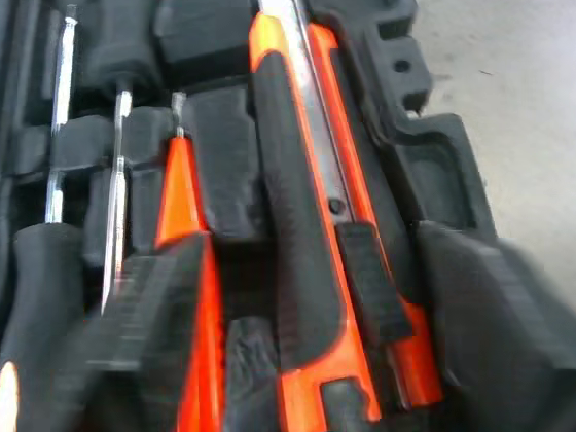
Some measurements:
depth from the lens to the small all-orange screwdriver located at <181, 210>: 10.9 cm.
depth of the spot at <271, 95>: 11.7 cm.
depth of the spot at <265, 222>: 10.6 cm.
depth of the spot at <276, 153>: 11.0 cm.
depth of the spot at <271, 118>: 11.5 cm.
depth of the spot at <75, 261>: 11.4 cm.
